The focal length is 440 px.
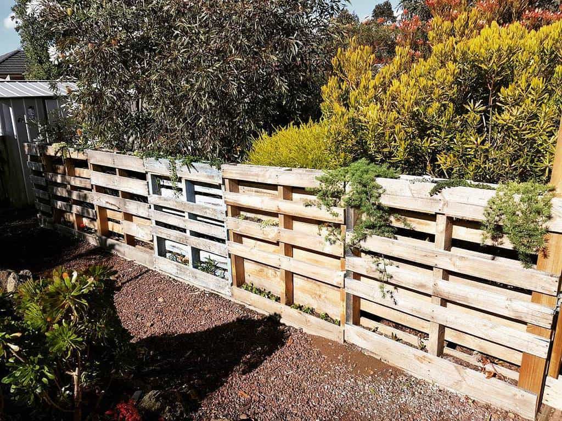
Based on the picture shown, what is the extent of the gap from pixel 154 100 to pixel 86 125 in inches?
72.3

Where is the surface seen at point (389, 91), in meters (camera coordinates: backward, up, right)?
(-3.56, 0.97, 0.88)

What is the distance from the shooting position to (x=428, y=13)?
7312mm

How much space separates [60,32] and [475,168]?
218 inches

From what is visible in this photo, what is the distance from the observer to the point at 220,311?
4.83 m

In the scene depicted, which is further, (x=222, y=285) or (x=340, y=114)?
(x=222, y=285)

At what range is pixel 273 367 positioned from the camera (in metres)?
3.75

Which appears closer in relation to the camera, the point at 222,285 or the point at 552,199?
the point at 552,199

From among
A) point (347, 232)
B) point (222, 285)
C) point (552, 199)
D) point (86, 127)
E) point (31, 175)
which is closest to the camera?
point (552, 199)

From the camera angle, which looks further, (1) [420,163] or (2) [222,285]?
(2) [222,285]

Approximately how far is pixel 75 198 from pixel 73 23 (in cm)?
287

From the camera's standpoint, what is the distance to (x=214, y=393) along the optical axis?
11.2 ft

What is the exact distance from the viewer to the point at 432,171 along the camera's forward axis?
12.0 feet

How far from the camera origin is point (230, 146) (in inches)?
209

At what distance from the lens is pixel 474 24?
367 cm

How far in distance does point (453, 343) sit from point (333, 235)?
1327 mm

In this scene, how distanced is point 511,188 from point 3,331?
10.0 ft

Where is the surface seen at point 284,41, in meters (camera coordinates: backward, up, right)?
(-4.75, 1.83, 0.04)

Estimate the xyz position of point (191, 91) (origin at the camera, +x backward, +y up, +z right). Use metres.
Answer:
(-4.78, 1.30, -0.98)

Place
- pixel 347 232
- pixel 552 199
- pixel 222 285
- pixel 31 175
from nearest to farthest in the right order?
pixel 552 199 < pixel 347 232 < pixel 222 285 < pixel 31 175

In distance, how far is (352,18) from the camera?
5973 millimetres

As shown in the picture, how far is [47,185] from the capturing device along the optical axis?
26.2 ft

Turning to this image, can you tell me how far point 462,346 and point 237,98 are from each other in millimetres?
3366
